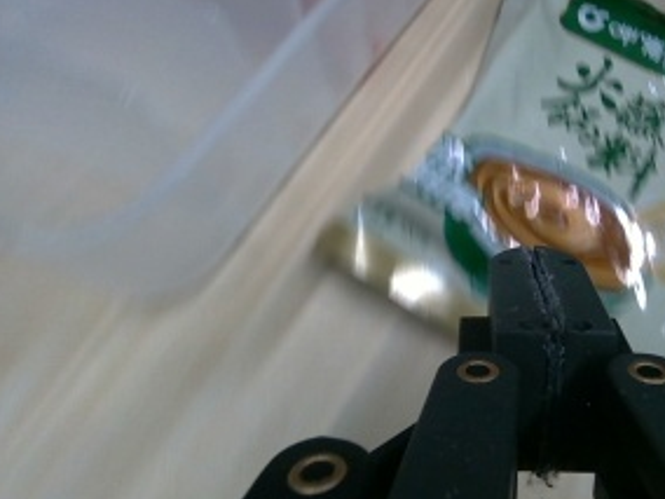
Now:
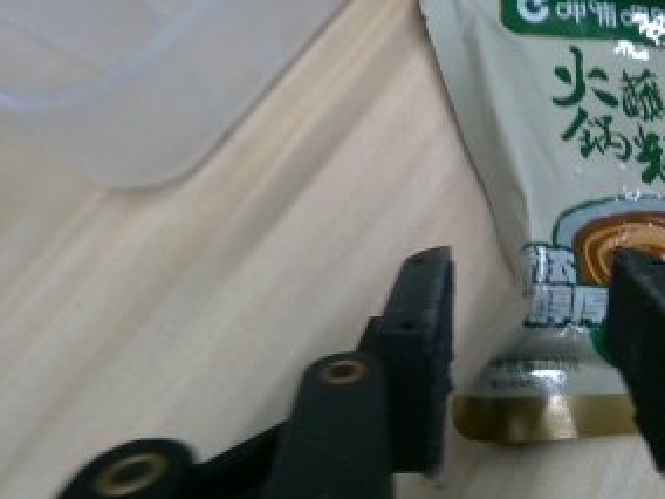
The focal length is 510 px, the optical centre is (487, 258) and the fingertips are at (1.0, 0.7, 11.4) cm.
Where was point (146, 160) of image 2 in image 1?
[164, 273]
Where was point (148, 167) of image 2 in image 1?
[166, 280]
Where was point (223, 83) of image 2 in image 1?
[239, 190]
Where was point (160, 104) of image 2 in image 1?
[180, 221]
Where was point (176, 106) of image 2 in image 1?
[195, 220]
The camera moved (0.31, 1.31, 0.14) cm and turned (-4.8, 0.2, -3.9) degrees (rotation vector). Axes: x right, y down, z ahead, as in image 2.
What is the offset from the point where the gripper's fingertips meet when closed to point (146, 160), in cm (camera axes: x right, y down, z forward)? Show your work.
Match in image 1: (164, 273)
Lens distortion: small
Without the rotation = (164, 273) rotated by (4.8, -0.2, 3.9) degrees = (162, 208)
Disparity in y = 208 − 160 = 48 px
Pixels from centre = 208 − 258 = -50 px
Depth = (focal length × move down − pixels from centre × move ahead) / disparity = (510 × 1.31 − (-50) × 0.14) / 48 = (668.1 − (-7)) / 48 = 675.1 / 48 = 14.1 cm
Right of the camera = (x − centre x) × depth / focal length = (146 − 487) × 14.1 / 510 = -9.4 cm
Down from the camera = (y − centre y) × depth / focal length = (160 − 258) × 14.1 / 510 = -2.7 cm
Offset = (right, down, depth) − fingertips = (-9.4, -2.7, 14.1) − (1.0, 0.7, 11.4) = (-10.4, -3.4, 2.7) cm
Would the fingertips close on that exact spot? no
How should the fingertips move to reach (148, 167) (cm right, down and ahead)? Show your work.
Match in image 1: (166, 280)
Lens distortion: small
Without the rotation = (166, 280) rotated by (4.8, -0.2, 3.9) degrees = (164, 215)
Disparity in y = 215 − 167 = 48 px
Pixels from centre = 215 − 258 = -43 px
Depth = (focal length × move down − pixels from centre × move ahead) / disparity = (510 × 1.31 − (-43) × 0.14) / 48 = (668.1 − (-6.02)) / 48 = 674.12 / 48 = 14.0 cm
Right of the camera = (x − centre x) × depth / focal length = (148 − 487) × 14.0 / 510 = -9.3 cm
Down from the camera = (y − centre y) × depth / focal length = (167 − 258) × 14.0 / 510 = -2.5 cm
Offset = (right, down, depth) − fingertips = (-9.3, -2.5, 14.0) − (1.0, 0.7, 11.4) = (-10.3, -3.2, 2.6) cm
Would the fingertips close on that exact spot? no
